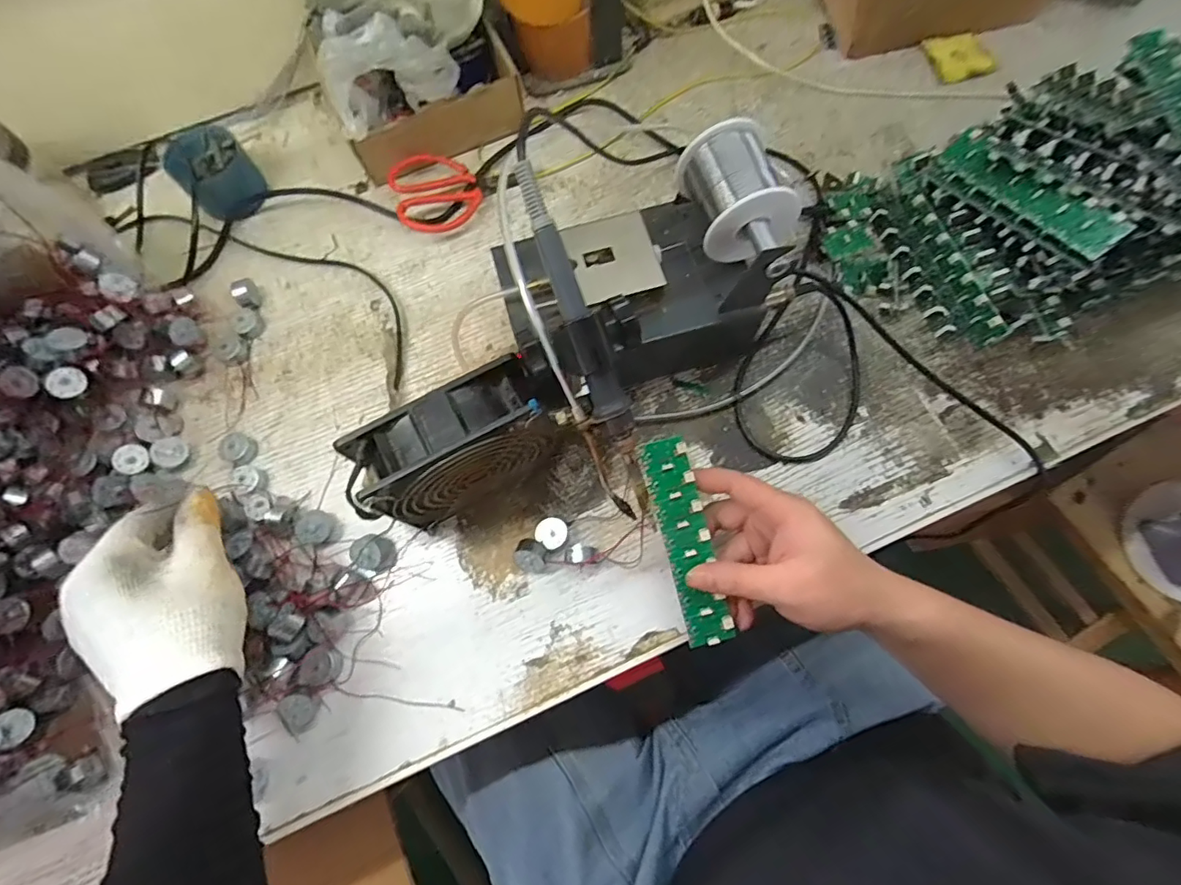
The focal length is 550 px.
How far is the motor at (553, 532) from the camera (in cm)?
41.2
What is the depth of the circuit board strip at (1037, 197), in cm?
41.3
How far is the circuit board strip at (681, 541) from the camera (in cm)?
36.4
